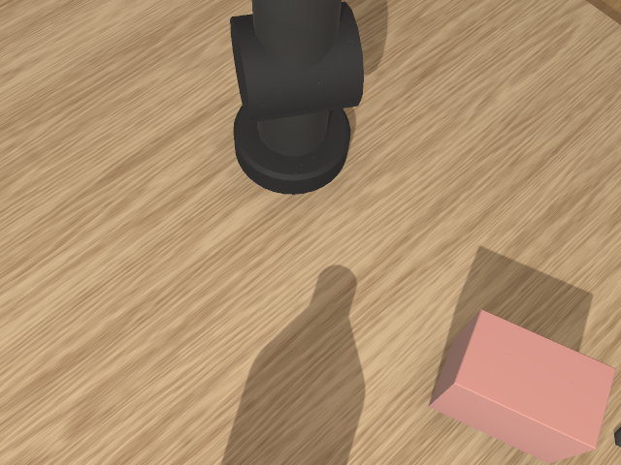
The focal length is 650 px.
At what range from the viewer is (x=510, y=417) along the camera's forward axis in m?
0.485

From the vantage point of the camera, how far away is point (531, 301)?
605 mm

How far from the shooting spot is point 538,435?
1.617ft

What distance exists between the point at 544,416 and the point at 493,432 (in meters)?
0.077

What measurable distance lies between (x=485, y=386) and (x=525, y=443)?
0.085 metres

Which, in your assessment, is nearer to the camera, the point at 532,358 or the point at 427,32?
the point at 532,358

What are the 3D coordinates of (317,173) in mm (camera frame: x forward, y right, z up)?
(616, 7, 56)

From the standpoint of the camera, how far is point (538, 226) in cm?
64.0

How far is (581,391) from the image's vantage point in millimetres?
479

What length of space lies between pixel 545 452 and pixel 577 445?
0.177 feet

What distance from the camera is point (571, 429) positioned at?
18.38 inches

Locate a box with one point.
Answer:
(524, 388)

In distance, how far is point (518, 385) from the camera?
47.9 centimetres

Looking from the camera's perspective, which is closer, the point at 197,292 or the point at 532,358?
the point at 532,358

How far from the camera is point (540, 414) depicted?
471mm

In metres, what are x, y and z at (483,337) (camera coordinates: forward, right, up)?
(0.494, 0.132, -0.080)

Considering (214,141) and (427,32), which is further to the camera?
(427,32)

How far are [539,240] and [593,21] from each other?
1.011 feet
